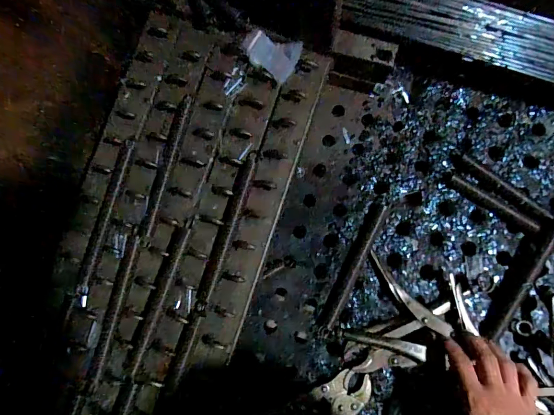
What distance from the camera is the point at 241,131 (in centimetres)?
54.1

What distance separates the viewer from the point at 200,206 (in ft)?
1.748

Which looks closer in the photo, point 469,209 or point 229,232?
point 229,232

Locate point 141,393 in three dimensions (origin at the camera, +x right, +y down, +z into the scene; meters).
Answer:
(-0.177, 0.241, 0.498)

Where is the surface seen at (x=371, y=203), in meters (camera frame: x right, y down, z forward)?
(0.145, -0.006, 0.587)

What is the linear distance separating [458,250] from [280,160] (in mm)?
299

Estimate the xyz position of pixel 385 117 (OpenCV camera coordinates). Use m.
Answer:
(0.172, -0.144, 0.607)

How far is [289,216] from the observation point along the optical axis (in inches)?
23.54

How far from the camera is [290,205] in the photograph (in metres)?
0.601

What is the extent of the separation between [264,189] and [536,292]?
16.37 inches

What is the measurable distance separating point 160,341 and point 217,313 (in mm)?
85

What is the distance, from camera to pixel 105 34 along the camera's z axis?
53.1 cm

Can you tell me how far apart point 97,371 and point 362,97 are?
554 mm

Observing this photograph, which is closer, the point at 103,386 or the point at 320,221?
the point at 103,386

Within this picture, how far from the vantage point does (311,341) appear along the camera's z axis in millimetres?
570

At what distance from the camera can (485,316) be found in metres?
0.541

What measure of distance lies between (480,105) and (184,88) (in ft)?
1.471

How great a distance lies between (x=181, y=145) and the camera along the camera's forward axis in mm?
546

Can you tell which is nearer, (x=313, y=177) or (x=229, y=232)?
(x=229, y=232)

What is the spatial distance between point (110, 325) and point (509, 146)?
2.072ft

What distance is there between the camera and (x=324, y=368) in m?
0.562
